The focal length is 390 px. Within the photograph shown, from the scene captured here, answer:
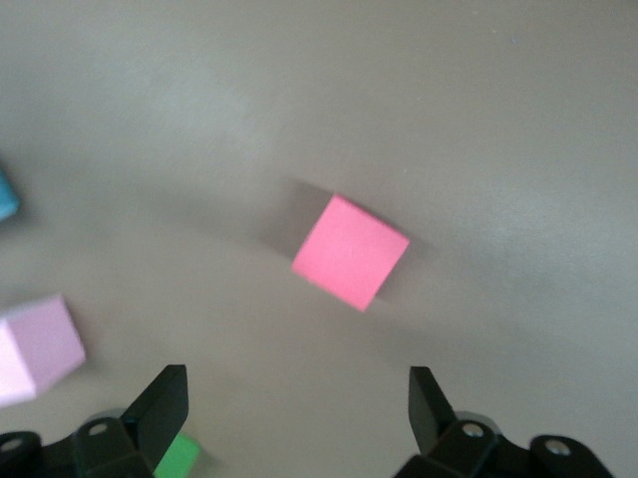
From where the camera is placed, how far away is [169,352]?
0.345m

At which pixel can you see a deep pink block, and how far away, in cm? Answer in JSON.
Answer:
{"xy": [350, 251], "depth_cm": 26.2}

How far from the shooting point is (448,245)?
319mm

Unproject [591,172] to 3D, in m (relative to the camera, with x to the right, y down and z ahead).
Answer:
(0.214, -0.056, 0.304)

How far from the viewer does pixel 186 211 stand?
0.321 m

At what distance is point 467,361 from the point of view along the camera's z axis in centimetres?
33.7

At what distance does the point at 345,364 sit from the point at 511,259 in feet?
0.550

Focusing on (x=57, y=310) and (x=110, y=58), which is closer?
(x=110, y=58)

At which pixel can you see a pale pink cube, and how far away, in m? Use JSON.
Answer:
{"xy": [38, 347], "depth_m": 0.303}

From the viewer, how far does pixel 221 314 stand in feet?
1.105

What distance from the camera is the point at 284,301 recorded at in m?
0.333

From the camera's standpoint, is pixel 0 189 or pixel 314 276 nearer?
pixel 314 276

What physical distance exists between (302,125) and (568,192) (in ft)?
0.720

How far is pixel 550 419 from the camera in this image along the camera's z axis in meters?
0.345

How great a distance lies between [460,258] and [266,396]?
0.690ft

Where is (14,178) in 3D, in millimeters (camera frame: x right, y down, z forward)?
(-258, -54, 321)

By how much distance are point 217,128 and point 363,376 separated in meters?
0.245

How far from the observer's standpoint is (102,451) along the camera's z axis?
0.094 m

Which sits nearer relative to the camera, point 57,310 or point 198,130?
point 198,130
